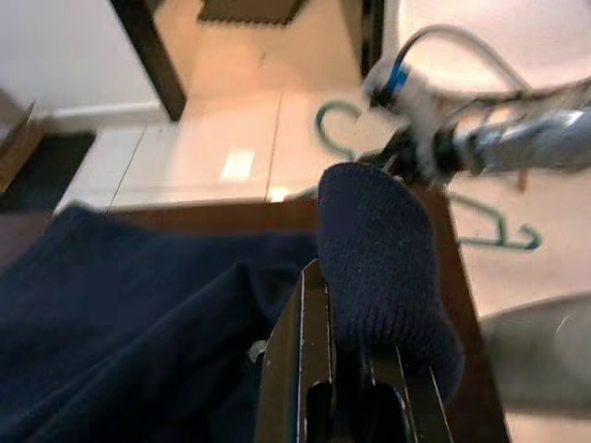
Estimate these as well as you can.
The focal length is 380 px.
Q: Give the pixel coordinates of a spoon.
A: not in view
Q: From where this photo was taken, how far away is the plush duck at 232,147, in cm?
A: can't see any plush duck
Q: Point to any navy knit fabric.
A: 379,248
